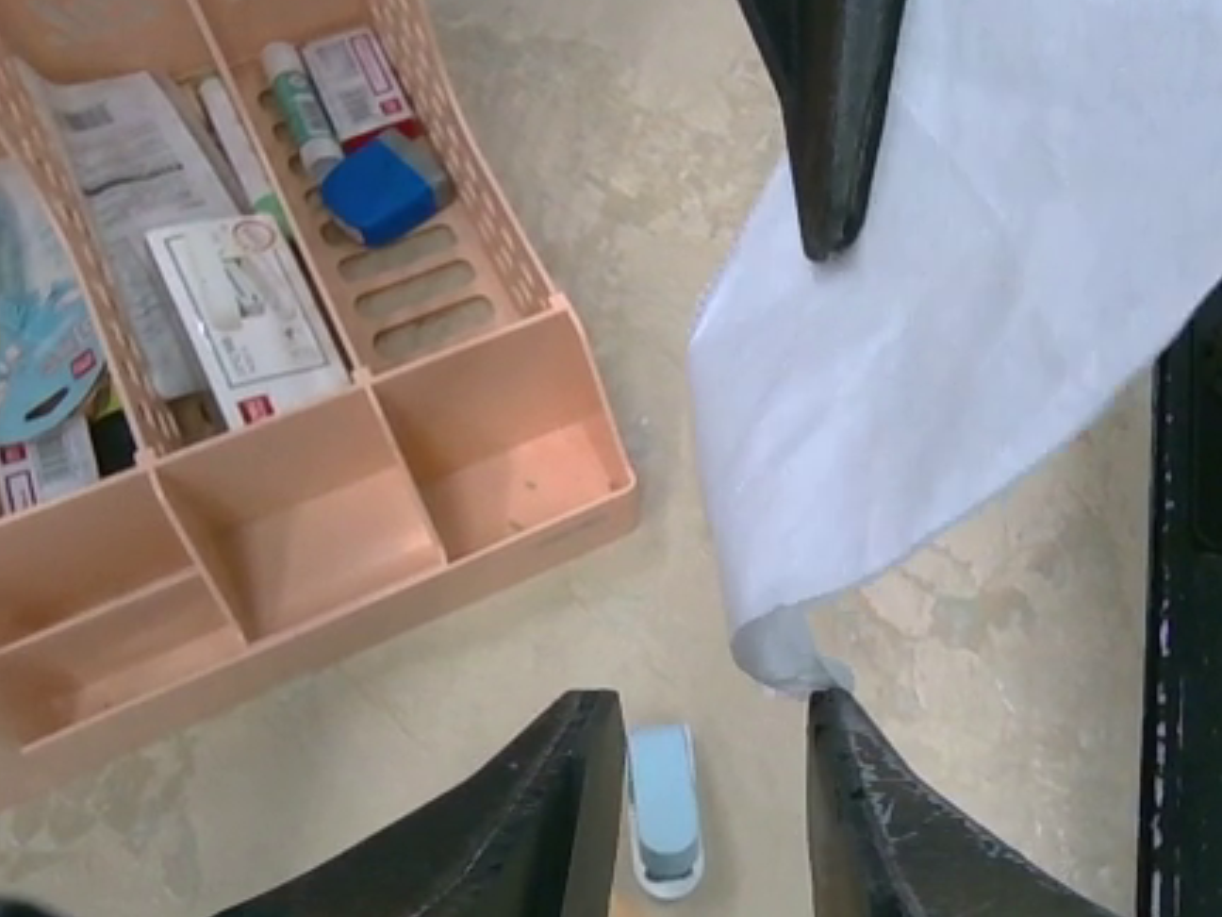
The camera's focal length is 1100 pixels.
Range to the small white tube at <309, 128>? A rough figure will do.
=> Approximately 0.54 metres
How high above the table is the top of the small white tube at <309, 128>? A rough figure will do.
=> Approximately 0.03 metres
